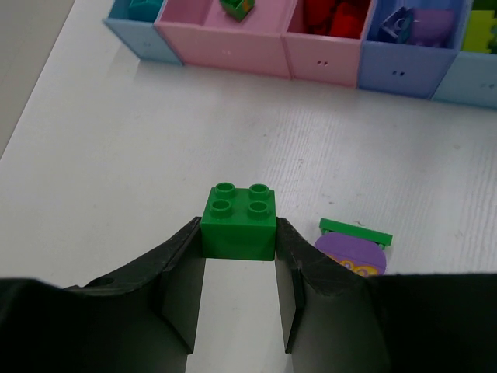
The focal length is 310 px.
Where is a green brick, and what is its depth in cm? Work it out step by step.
Pixel: (238, 219)
Opposite edges: (202, 219), (276, 223)
Apparent size = sqrt((276 - 202)^2 + (223 - 219)^2) = 74 px
Physical size: about 3.2 cm
Depth = focal length * physical size / apparent size = 310 * 3.2 / 74 = 13.4 cm
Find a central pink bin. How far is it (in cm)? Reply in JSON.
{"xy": [206, 38], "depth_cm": 33.2}
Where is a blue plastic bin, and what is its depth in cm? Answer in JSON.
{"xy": [138, 35], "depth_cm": 37.0}
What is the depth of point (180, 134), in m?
0.38
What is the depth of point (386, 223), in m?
0.29
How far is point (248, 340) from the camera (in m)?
0.30
